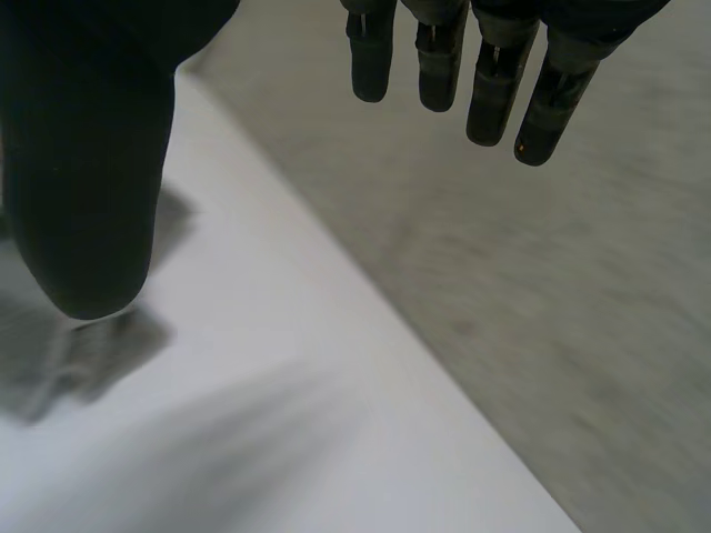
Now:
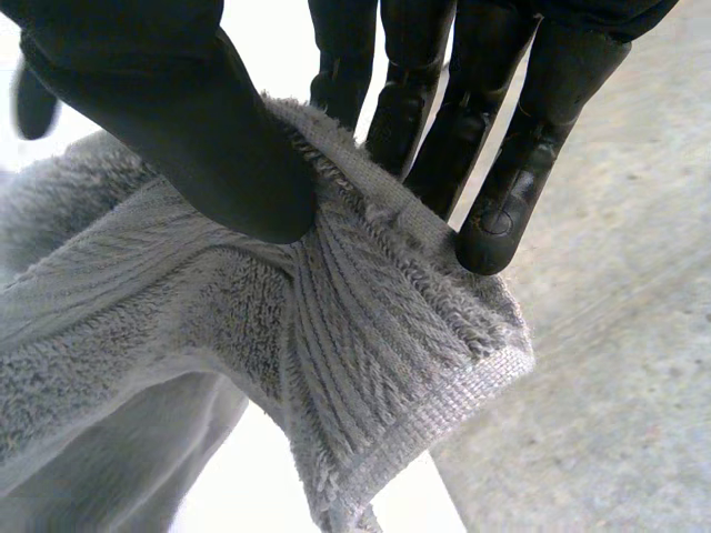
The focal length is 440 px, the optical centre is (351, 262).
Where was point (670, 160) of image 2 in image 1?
out of view
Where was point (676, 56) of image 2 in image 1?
out of view
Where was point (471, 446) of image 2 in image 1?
[400, 260]
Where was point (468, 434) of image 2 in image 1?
[396, 251]
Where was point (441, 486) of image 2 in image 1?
[382, 301]
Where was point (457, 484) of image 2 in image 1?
[395, 296]
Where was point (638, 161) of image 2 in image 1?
out of view
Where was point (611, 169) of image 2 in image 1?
out of view
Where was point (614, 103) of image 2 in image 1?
out of view
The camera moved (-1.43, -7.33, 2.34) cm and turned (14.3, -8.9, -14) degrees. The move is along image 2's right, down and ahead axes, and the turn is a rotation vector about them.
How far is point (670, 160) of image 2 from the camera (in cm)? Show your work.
Match in image 1: out of view, so can't triangulate
Depth by eye ≈ 61.0 cm
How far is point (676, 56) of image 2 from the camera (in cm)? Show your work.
Match in image 1: out of view, so can't triangulate
Depth by eye ≈ 64.8 cm
